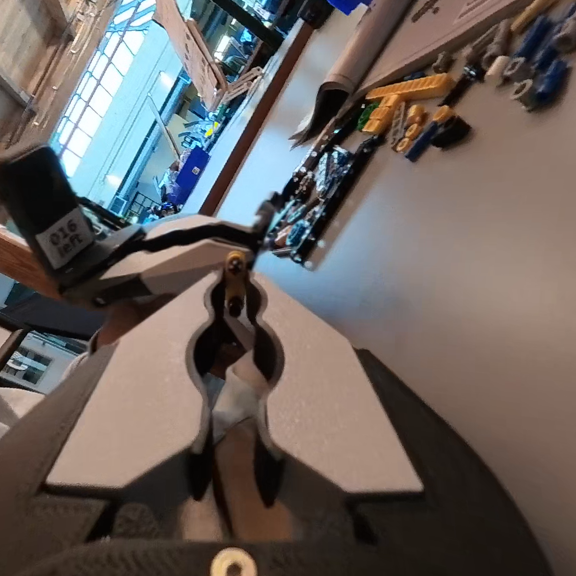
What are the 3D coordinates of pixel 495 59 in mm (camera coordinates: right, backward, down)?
(87, -186, -98)

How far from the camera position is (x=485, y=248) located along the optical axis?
0.137 m

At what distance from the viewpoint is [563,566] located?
7.7 centimetres

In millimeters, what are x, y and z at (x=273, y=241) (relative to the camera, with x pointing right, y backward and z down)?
(-15, -325, -37)

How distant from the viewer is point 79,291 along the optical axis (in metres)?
0.227

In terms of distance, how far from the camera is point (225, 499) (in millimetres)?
204

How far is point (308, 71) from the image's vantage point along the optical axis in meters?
0.665

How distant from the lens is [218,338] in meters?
0.246

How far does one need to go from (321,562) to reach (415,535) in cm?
1.7

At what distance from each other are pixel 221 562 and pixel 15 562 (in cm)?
2.9

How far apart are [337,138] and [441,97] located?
0.374ft

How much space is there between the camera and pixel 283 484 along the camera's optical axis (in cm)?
7.1

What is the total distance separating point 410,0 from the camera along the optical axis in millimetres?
321

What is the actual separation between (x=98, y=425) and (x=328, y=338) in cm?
5.7

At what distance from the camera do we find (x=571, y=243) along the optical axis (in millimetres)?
113

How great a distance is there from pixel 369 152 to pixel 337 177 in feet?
0.083

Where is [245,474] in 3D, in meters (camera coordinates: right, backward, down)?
(-0.024, -0.200, 0.100)
